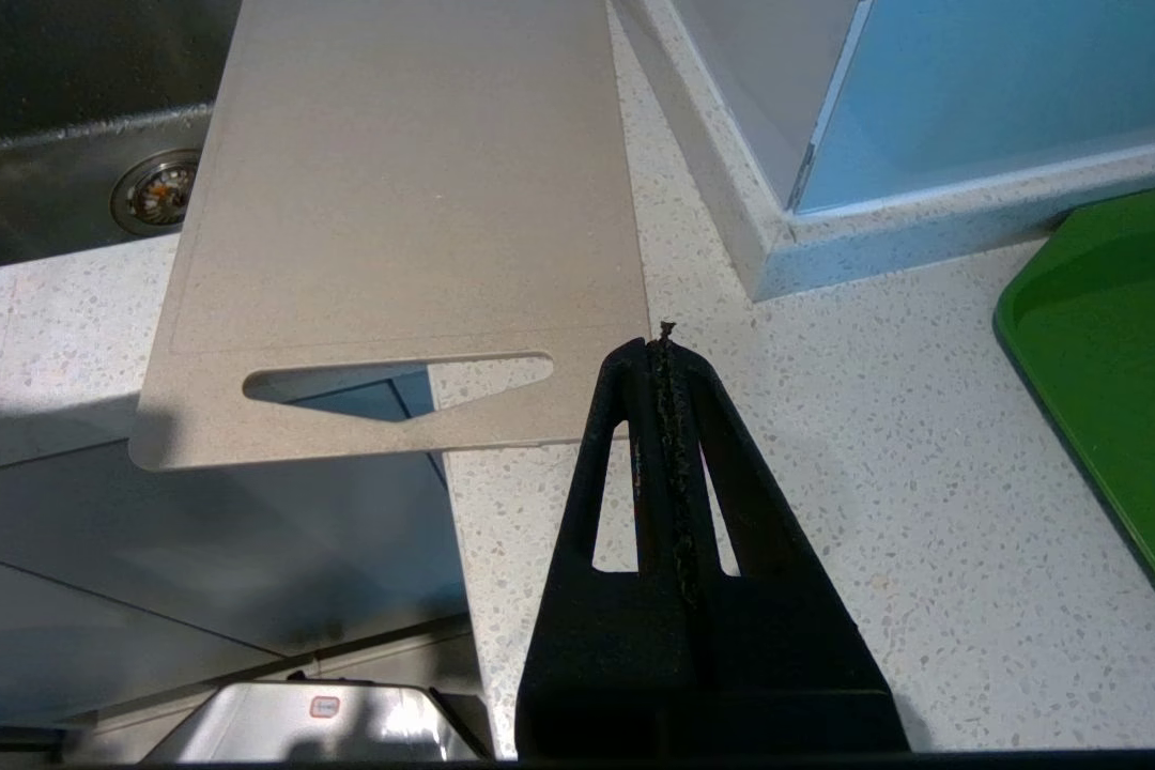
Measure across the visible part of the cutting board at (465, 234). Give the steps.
True size ≈ 25.3 cm
Edge pixels: (182, 234), (635, 234)
Size in pixels = 635 - 182 = 453 px
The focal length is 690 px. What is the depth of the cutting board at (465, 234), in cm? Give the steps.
Depth = focal length * true size / size in pixels = 690 * 25.3 / 453 = 38.5 cm
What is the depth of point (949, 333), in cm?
35.2
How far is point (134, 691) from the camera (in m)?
0.908
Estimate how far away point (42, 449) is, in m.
0.364
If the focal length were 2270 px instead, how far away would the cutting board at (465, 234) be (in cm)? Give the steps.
Depth = focal length * true size / size in pixels = 2270 * 25.3 / 453 = 126.8 cm
